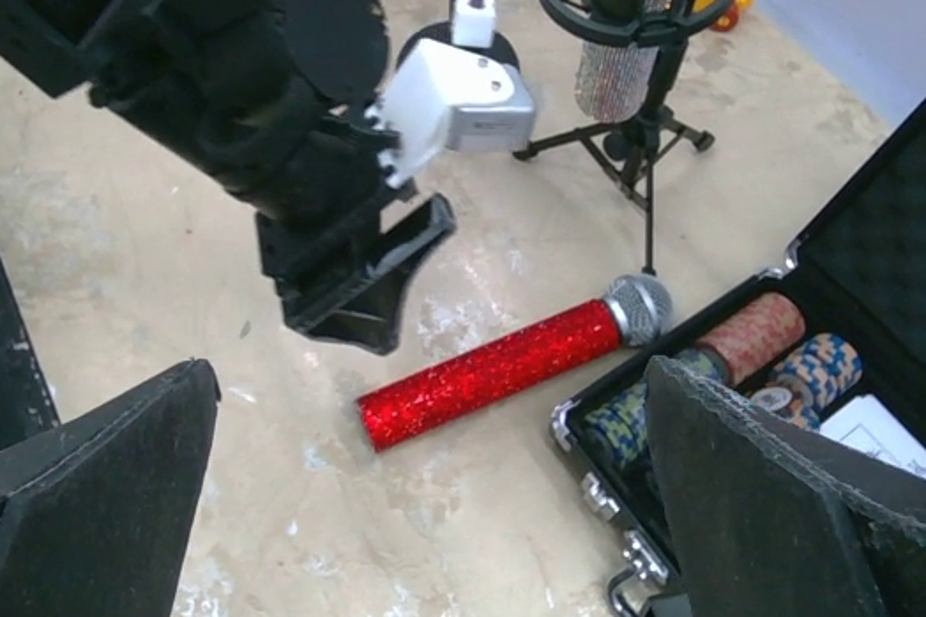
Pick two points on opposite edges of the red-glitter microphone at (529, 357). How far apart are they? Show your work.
Real size: about 22.4 cm
Endpoints: (368, 432), (668, 294)
Size in pixels = sqrt((668 - 368)^2 + (432 - 294)^2) = 330 px
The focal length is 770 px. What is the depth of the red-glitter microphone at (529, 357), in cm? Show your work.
Distance from the camera = focal length * real size / size in pixels = 770 * 22.4 / 330 = 52.3 cm
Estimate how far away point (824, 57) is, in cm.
70.1
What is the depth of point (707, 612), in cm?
11.5
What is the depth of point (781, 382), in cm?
50.5
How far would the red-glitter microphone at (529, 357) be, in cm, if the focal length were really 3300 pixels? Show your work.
Distance from the camera = focal length * real size / size in pixels = 3300 * 22.4 / 330 = 224.0 cm
